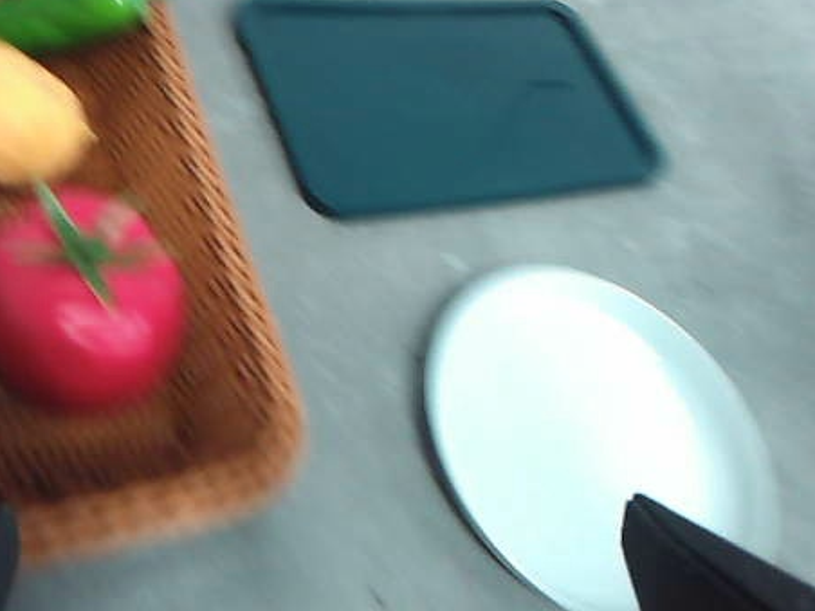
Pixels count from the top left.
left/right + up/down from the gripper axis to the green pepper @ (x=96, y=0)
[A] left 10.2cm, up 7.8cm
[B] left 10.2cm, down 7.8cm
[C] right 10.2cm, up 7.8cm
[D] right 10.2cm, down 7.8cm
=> [A]
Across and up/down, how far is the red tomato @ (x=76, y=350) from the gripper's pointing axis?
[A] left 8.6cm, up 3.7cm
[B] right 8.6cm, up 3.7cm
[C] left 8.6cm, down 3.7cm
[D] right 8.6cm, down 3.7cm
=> [C]
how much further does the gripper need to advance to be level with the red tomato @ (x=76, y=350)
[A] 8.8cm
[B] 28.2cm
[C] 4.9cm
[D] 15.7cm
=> [D]
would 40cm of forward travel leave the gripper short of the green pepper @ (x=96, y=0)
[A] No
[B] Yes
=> [A]
